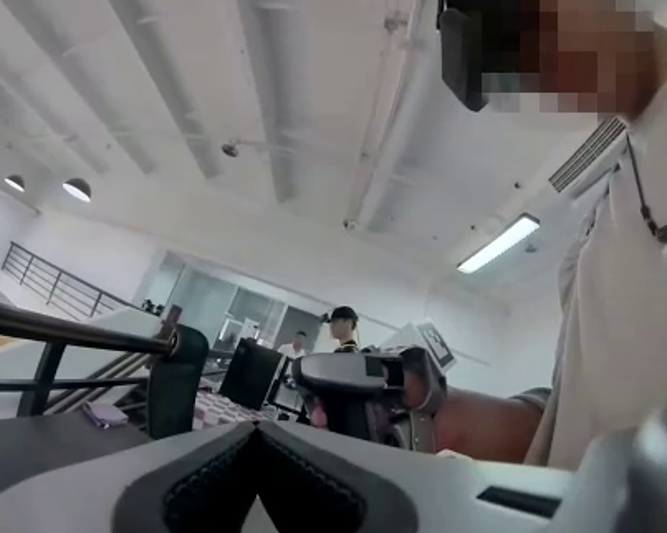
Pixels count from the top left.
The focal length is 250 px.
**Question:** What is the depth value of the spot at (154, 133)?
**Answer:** ~3.03 m.

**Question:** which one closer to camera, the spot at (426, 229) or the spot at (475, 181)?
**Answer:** The spot at (475, 181).

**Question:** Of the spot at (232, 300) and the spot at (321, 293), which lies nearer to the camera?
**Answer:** The spot at (321, 293).

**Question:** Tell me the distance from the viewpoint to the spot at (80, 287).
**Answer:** ~3.12 m.

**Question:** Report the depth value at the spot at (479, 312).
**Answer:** ~3.97 m.

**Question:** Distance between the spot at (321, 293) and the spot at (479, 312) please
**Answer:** ~2.56 m.

